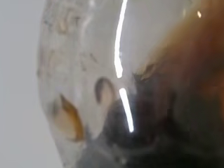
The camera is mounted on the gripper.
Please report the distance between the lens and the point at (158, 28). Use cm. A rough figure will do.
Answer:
I'd say 18cm.
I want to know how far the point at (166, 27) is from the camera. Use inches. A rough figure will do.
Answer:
I'd say 7in.
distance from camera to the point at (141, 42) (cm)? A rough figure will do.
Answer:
19cm from the camera.
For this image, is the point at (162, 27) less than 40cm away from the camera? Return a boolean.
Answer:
True
